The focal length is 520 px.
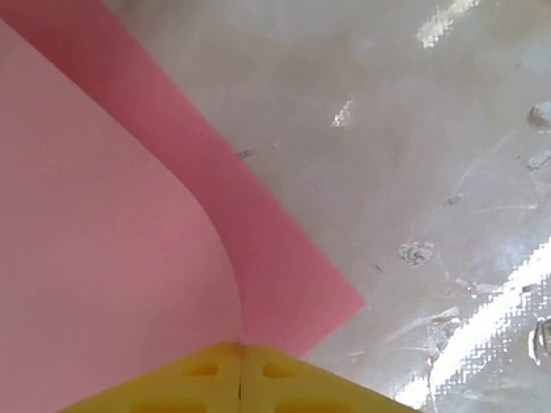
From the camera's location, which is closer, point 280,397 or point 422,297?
point 280,397

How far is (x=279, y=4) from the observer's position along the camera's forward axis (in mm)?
132

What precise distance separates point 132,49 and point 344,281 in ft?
0.274

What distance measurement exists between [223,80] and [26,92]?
5.0 cm

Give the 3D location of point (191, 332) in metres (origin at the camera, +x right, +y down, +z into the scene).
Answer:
(-0.022, 0.032, 0.133)

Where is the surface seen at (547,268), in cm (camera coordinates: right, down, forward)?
(6.8, 1.5, 13.5)

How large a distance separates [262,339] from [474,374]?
5.5 centimetres

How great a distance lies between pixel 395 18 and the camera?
131 millimetres

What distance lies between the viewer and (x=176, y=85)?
0.441 ft

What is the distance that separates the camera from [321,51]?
5.21 inches

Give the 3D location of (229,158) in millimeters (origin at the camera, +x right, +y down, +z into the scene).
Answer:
(-12, -13, 136)

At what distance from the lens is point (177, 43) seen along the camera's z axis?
0.134m

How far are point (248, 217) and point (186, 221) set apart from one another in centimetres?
1.6

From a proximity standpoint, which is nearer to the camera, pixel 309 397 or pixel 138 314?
pixel 309 397

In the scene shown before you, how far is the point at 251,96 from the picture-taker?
0.134 meters

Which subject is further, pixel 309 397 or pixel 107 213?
pixel 107 213

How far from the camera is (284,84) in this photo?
0.438 feet

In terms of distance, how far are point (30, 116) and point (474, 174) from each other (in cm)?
11.4

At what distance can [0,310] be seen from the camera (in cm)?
13.4

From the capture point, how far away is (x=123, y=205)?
0.129 m
